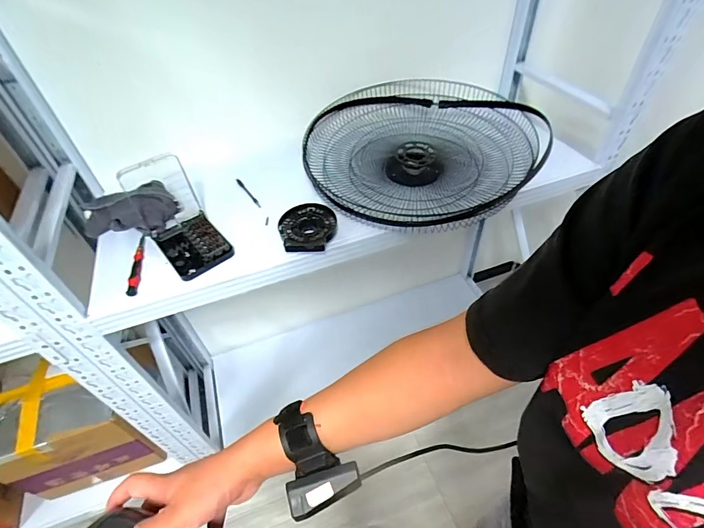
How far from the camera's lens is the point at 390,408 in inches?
14.89

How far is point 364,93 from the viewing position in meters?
1.029

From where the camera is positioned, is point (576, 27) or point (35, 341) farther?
point (576, 27)

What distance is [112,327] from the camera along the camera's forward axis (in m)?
0.700

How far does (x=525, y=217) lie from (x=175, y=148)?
99.3 centimetres

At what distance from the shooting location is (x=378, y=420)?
1.240 ft

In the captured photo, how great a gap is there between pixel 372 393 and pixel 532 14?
114.8cm

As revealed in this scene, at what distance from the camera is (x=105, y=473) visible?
1199 mm

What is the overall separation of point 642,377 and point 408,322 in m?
1.563

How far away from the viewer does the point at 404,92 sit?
1089 millimetres

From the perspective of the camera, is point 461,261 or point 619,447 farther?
point 461,261

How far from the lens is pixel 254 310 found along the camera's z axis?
1.430m

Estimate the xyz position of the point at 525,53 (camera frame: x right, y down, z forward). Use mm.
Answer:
(496, -605, 1112)

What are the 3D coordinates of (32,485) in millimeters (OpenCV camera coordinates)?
(-927, 644, 1126)

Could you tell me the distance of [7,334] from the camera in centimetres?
65.7

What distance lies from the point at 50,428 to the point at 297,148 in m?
1.040

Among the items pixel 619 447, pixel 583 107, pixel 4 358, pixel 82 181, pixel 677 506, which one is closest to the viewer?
pixel 677 506

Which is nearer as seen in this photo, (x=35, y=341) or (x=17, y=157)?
(x=35, y=341)

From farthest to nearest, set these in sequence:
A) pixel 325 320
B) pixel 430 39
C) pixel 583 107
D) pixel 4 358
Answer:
pixel 325 320
pixel 583 107
pixel 430 39
pixel 4 358

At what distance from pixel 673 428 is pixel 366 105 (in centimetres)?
96.9

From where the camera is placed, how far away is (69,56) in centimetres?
78.3

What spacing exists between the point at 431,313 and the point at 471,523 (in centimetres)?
83.3

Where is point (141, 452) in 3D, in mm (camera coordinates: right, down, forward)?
(-646, 577, 1187)
